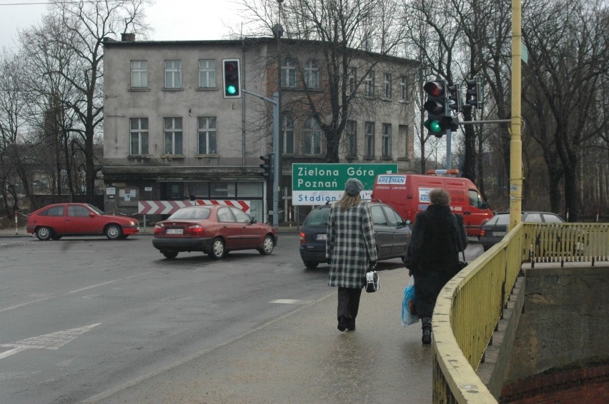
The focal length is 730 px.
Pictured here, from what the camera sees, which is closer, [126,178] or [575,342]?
[575,342]

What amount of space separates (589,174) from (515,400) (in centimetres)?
4732

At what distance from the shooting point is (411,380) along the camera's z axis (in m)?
6.11

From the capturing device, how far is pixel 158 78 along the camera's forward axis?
139 feet

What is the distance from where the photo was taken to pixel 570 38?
109 feet

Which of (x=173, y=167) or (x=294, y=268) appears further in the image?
(x=173, y=167)

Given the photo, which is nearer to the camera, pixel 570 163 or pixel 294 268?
pixel 294 268

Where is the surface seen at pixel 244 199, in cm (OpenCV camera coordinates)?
(-344, -14, 4184)

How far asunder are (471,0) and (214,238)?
2117 cm

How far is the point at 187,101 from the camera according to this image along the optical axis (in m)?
42.3

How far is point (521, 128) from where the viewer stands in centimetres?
1441

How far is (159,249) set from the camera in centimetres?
1859

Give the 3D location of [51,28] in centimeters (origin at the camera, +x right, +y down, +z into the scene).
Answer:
(-1677, -1147, 4806)

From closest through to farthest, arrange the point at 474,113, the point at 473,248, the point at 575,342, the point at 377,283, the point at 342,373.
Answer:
the point at 342,373 < the point at 377,283 < the point at 575,342 < the point at 473,248 < the point at 474,113

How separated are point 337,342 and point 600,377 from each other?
396 inches

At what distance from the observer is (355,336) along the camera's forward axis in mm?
8117

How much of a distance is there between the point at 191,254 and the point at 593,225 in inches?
426

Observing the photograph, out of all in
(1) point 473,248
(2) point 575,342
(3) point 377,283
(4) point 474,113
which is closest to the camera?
(3) point 377,283

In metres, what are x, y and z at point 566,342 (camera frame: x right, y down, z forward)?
(5.25, 2.83, 14.55)

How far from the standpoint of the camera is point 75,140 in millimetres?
51875

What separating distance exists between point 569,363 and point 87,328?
9885 mm

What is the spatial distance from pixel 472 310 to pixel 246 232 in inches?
560

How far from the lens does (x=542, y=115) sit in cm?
3556
